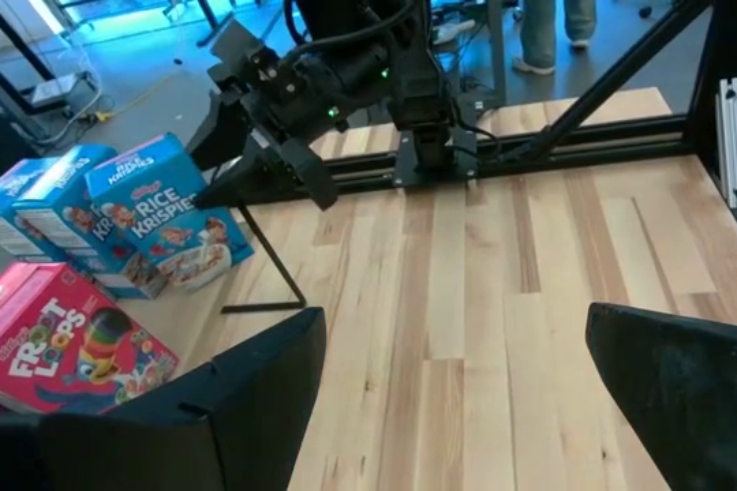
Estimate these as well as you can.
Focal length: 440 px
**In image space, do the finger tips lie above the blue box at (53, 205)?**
no

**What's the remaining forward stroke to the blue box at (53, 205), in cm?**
~21 centimetres

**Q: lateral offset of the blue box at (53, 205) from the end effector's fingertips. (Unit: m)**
left by 0.27 metres

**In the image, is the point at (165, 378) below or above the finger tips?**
below

